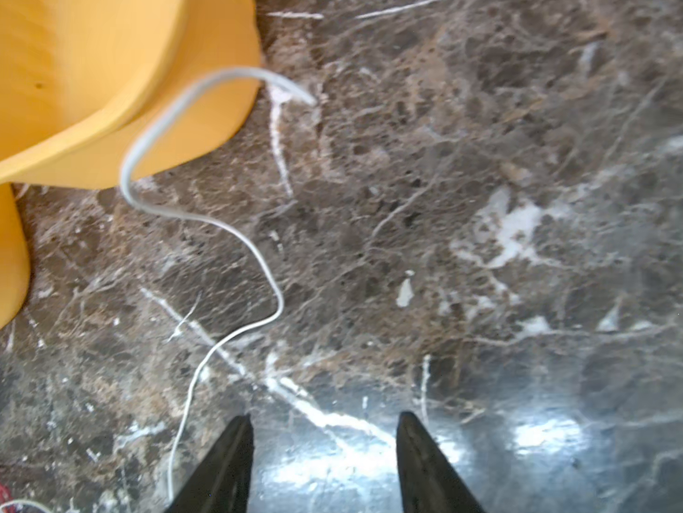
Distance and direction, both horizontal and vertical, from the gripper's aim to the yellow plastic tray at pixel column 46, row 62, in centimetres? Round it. left: 17 centimeters / up: 10 centimeters
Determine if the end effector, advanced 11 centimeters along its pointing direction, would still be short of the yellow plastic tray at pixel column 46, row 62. yes
